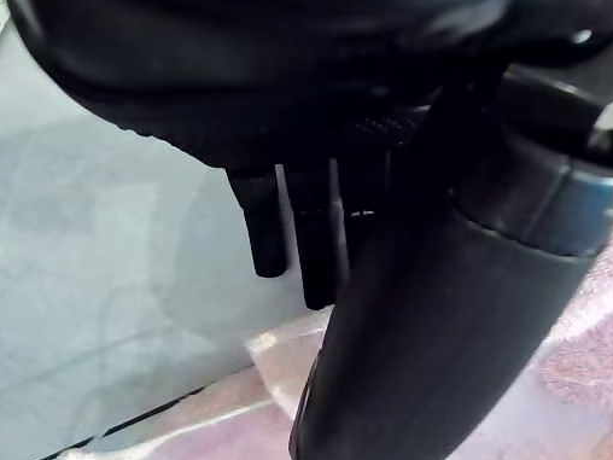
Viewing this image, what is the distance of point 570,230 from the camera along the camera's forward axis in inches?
1.88

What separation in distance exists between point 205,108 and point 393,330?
5.0 centimetres

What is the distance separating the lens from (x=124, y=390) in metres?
0.262

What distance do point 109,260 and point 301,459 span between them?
0.616 feet

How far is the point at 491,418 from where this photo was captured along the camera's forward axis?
12.1cm

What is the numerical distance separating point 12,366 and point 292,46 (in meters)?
0.336

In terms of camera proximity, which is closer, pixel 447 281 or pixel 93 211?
pixel 447 281

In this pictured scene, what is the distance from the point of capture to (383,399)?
67 millimetres

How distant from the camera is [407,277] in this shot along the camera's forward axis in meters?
0.058

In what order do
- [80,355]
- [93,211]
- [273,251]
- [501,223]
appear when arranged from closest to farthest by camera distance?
[501,223], [273,251], [93,211], [80,355]

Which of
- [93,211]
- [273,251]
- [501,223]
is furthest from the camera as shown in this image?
[93,211]

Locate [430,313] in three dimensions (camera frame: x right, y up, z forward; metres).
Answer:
(0.020, -0.014, 0.057)

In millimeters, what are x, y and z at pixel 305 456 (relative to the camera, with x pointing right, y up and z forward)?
(0, -56, 85)

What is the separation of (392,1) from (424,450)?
0.262ft

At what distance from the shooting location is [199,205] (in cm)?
20.0

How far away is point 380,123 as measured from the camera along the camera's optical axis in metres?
0.067

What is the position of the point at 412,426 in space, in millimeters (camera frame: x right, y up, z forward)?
(21, -39, 67)

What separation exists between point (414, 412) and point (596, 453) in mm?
98

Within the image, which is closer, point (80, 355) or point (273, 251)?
point (273, 251)

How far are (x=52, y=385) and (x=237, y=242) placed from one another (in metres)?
0.201

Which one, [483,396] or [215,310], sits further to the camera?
[215,310]

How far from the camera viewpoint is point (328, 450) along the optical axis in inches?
3.05

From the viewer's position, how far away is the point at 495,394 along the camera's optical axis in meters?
0.063
